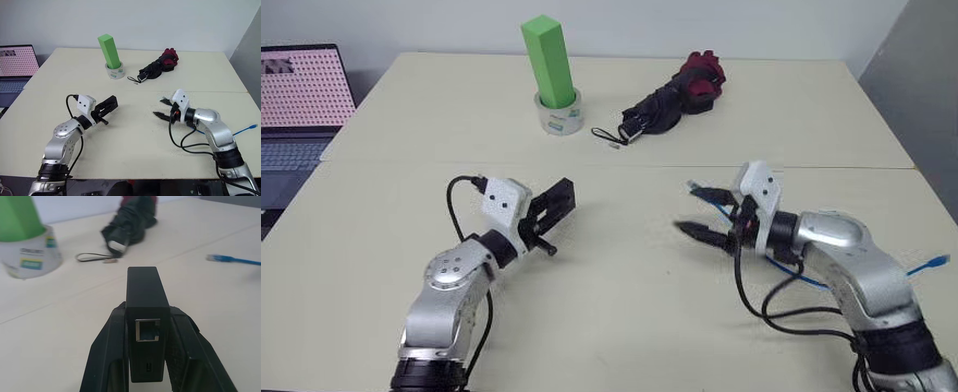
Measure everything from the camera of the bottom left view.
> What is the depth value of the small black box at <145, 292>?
79mm
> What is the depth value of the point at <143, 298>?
75mm
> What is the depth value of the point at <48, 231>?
285mm
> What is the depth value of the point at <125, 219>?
341mm
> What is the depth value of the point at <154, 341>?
74mm
